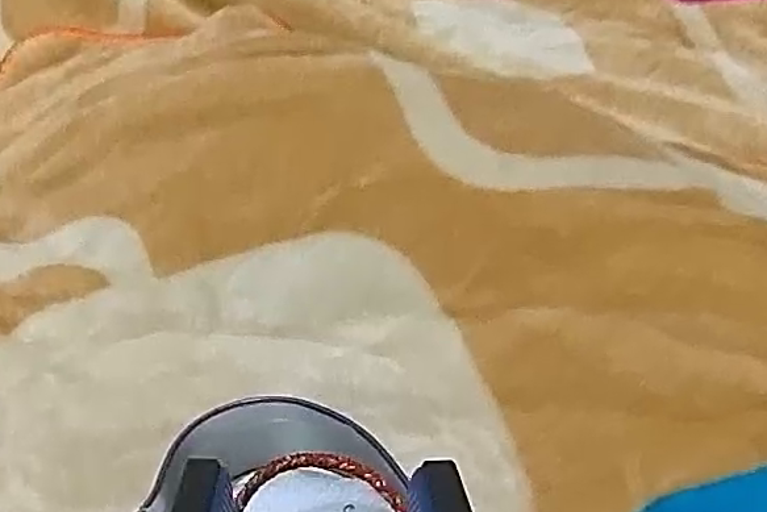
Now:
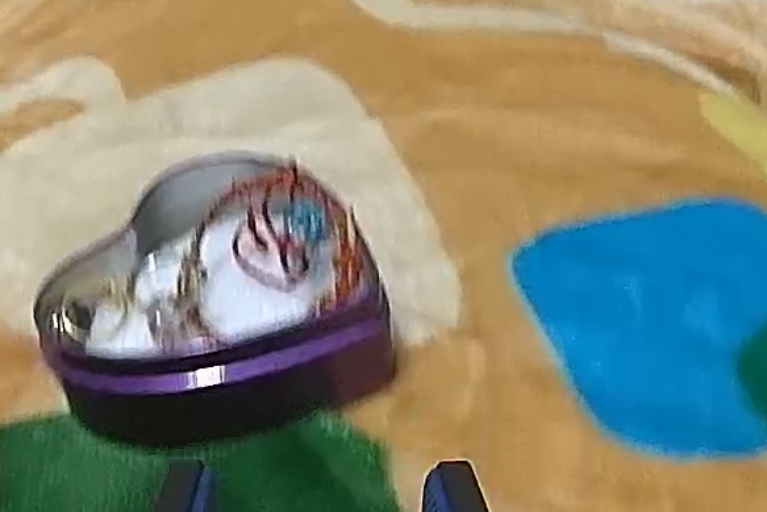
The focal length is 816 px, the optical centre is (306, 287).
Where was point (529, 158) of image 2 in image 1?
[641, 387]
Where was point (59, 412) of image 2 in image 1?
out of view
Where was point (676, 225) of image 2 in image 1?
out of view
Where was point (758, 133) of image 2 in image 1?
out of view
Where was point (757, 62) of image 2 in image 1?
out of view
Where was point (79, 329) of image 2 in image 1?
out of view
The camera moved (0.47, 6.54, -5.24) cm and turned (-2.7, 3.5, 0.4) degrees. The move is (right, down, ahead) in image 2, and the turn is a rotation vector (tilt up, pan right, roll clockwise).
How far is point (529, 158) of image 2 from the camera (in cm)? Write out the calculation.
Same point in image 1: (641, 387)
Lens distortion: too large to triangulate
Depth ≈ 28.7 cm
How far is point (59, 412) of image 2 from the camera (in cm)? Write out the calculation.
Same point in image 1: out of view, so can't triangulate
Depth ≈ 24.4 cm
